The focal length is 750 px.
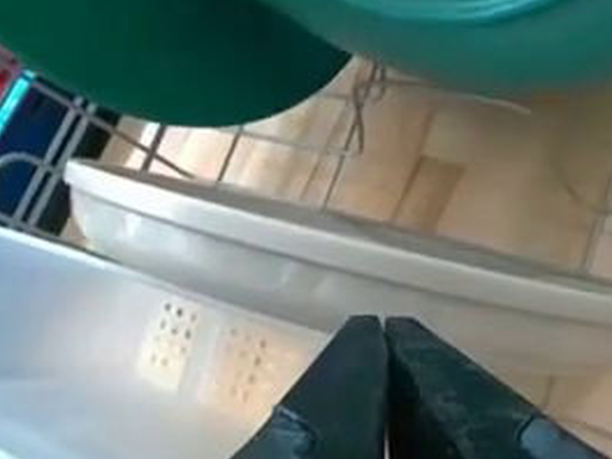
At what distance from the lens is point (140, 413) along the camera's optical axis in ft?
0.995

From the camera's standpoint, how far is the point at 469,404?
0.251 ft

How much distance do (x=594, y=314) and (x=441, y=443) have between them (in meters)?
0.110

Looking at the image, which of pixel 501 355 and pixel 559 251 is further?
pixel 559 251

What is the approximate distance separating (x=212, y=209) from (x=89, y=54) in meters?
0.117

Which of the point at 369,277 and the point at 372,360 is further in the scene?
the point at 369,277

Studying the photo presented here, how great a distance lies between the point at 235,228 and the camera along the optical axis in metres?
0.166

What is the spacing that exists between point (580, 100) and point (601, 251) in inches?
2.72

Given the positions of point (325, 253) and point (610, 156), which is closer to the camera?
point (325, 253)

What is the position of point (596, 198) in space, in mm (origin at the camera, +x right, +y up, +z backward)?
(120, 13, -308)

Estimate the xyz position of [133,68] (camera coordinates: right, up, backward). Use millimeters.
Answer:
(-61, 57, -267)

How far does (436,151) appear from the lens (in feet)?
1.133

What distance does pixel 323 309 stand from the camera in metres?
0.167

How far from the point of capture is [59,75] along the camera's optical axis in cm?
25.1

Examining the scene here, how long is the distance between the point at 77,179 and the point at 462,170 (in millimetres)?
189

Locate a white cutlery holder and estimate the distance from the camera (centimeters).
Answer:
[68, 369], 30.4 centimeters

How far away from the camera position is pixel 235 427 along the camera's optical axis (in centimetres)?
32.1

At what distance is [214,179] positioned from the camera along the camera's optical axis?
1.295 ft
